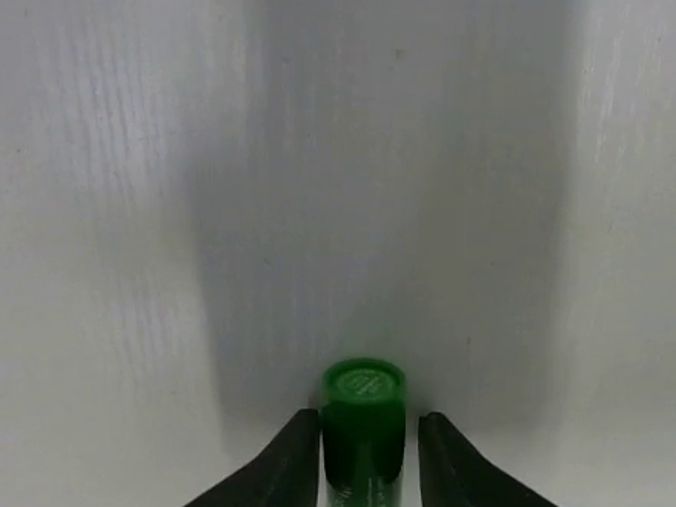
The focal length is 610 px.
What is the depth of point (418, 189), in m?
0.122
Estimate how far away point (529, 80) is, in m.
0.111
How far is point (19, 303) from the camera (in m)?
0.138
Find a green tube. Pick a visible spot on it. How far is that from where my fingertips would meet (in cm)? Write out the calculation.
Where the fingertips would meet: at (368, 425), depth: about 14.9 cm
Green tube: at (363, 414), depth: about 12.4 cm
Forward = object depth - fingertip depth = 12.4 - 14.9 = -2.5 cm
Right of the fingertips: about -0.1 cm
Down from the fingertips: about -0.6 cm
Total distance = sqrt(forward^2 + right^2 + down^2) = sqrt((-2.5)^2 + (-0.1)^2 + (-0.6)^2) = 2.6 cm
